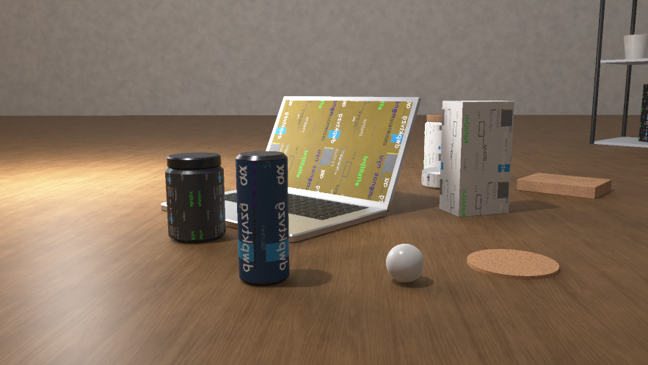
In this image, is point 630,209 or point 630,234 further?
point 630,209

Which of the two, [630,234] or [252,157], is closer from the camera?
[252,157]

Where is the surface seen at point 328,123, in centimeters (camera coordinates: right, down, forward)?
(0.8, -10.9, 101.1)

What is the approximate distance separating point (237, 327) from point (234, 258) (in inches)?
7.67

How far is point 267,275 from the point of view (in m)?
0.559

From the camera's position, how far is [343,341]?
17.28 inches

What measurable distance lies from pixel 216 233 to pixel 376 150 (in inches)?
12.66

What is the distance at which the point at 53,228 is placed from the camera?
0.809 m

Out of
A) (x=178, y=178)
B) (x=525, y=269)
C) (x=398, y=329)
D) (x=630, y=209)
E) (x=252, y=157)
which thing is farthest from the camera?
(x=630, y=209)

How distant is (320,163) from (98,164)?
31.08 inches

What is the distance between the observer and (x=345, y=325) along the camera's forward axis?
469mm

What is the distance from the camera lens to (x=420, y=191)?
3.561ft

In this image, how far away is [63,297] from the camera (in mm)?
538

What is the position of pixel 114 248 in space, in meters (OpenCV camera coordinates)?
(-0.267, 0.084, 0.702)

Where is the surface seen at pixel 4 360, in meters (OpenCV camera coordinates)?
(-0.238, 0.133, 0.412)

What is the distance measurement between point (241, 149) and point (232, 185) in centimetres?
72.1

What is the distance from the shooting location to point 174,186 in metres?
0.710

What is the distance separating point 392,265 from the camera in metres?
0.559

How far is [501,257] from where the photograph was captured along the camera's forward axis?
0.643 m

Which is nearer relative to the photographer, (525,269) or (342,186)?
(525,269)

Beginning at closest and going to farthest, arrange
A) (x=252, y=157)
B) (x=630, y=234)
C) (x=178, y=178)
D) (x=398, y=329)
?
1. (x=398, y=329)
2. (x=252, y=157)
3. (x=178, y=178)
4. (x=630, y=234)

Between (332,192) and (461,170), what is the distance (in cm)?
22.5

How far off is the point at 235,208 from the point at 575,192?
2.048ft
